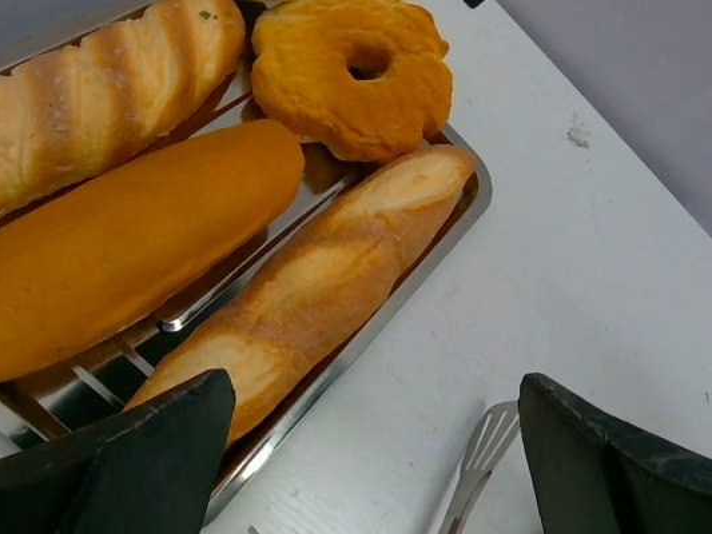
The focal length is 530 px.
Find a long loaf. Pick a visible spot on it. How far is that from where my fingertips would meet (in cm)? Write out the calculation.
Where the fingertips would meet: at (373, 384), depth ≈ 14.9 cm
Long loaf: at (319, 287), depth ≈ 28.3 cm
Forward = object depth − fingertip depth = 28.3 − 14.9 = 13.4 cm
Right of the fingertips ≈ -3.3 cm
Down from the fingertips ≈ -3.7 cm
Straight-line distance = √(forward² + right² + down²) = √(13.4² + (-3.3)² + (-3.7)²) = 14.3 cm
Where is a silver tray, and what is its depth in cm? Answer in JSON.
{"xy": [30, 410], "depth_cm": 25.1}
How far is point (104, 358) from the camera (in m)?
0.271
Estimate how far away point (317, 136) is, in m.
0.336
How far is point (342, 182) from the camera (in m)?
0.363
